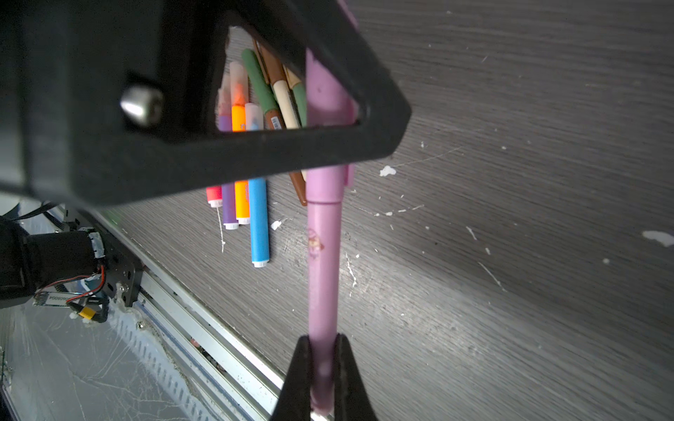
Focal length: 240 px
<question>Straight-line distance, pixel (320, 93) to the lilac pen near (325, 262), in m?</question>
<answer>0.047 meters</answer>
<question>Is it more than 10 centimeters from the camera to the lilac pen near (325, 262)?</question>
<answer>no</answer>
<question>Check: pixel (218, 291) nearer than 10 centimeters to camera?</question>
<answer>no</answer>
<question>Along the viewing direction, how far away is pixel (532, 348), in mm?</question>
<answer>138 millimeters</answer>
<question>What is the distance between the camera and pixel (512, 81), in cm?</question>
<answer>13.6 centimeters</answer>
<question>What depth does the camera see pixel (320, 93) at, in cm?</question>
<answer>6.3 centimeters</answer>
